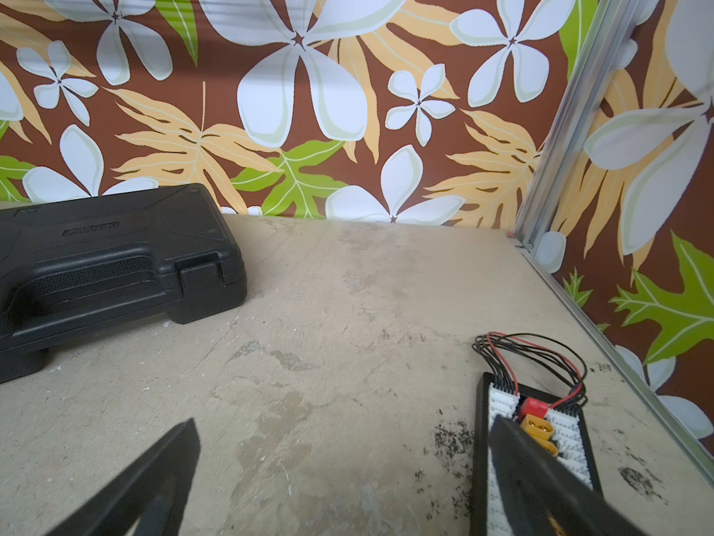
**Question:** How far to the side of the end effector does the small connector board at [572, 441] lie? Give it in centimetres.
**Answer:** 14.8 cm right

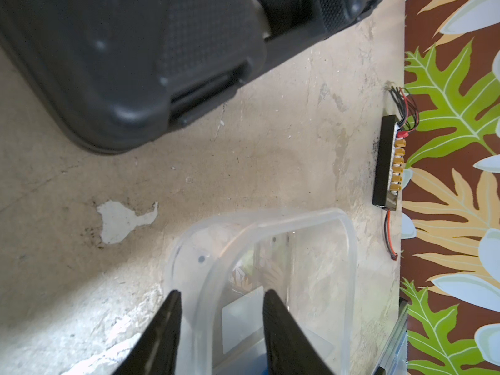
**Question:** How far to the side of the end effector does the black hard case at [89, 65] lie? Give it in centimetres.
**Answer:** 3.0 cm left

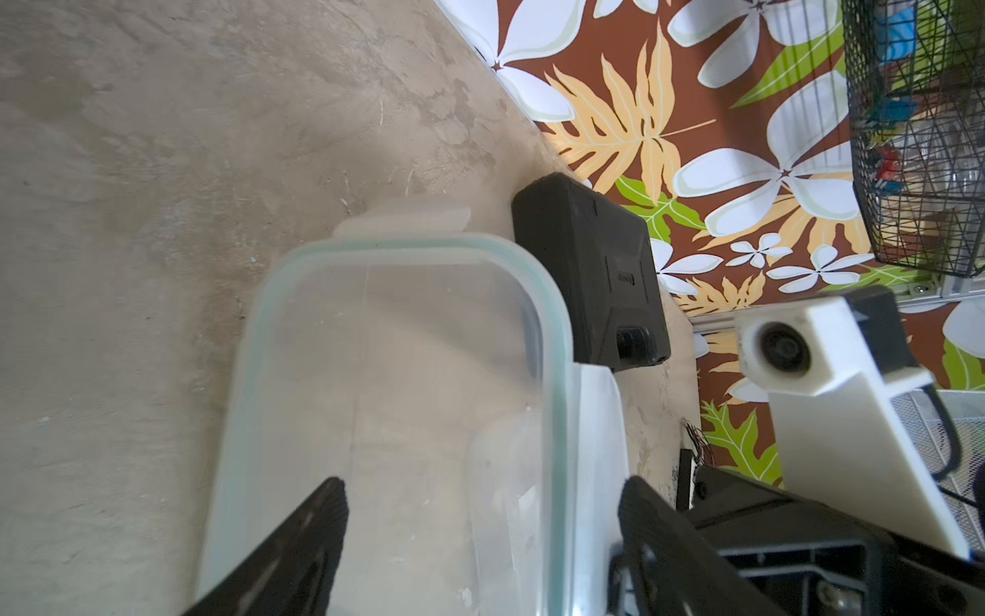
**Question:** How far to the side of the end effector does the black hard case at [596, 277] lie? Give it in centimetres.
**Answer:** 10.5 cm right

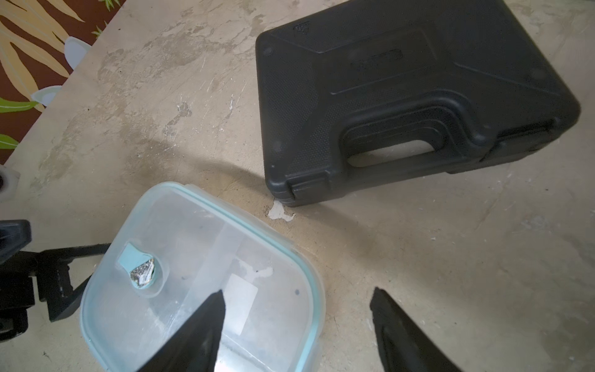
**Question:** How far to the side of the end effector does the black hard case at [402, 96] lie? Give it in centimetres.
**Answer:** 8.6 cm right

